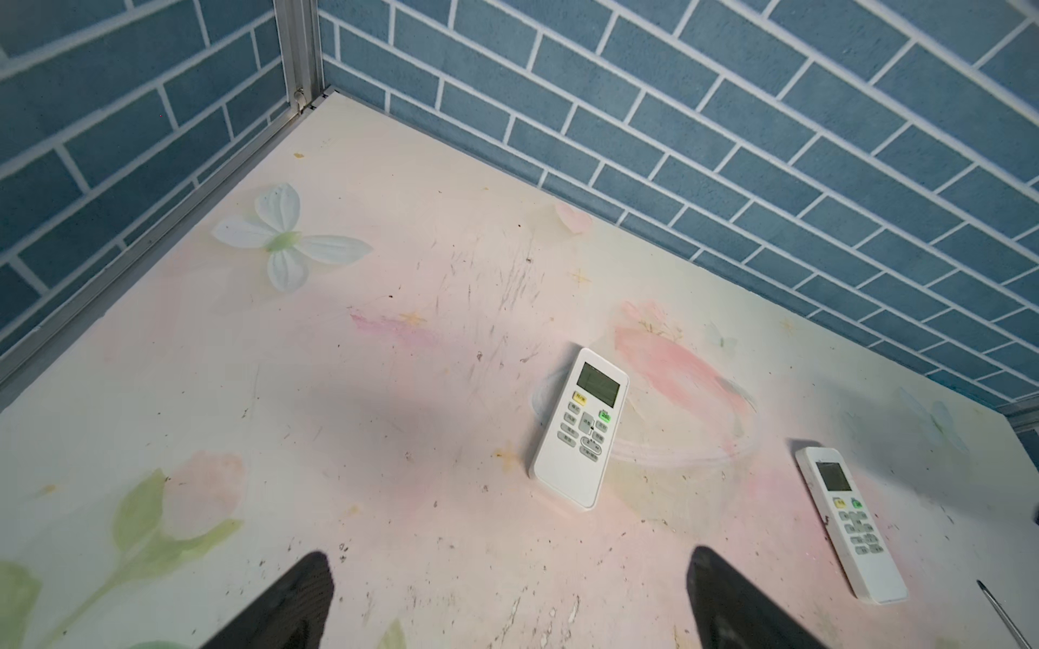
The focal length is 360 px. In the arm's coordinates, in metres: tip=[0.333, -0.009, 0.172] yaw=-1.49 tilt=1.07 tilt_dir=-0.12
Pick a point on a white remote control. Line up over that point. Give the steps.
White remote control: pixel (860, 546)
Where the gripper would land: (410, 589)
Gap right in the picture ~ 0.419 m
Gap up in the picture ~ 0.031 m
Picture right, in the arm's axes = (cos(yaw), sin(yaw)) = (cos(-1.49), sin(-1.49)) = (0.081, -0.997)
Picture up, in the arm's axes = (-sin(yaw), cos(yaw)) = (0.997, 0.081)
Move = gap right * picture right + gap up * picture up = 0.419 * (0.081, -0.997) + 0.031 * (0.997, 0.081) = (0.065, -0.415) m
New position = tip + move = (0.333, -0.009) + (0.065, -0.415) = (0.398, -0.424) m
Length of the move = sqrt(0.065**2 + (-0.415)**2) = 0.420 m
Lined up to begin with (within 0.02 m)? 0.420 >= 0.02, so no
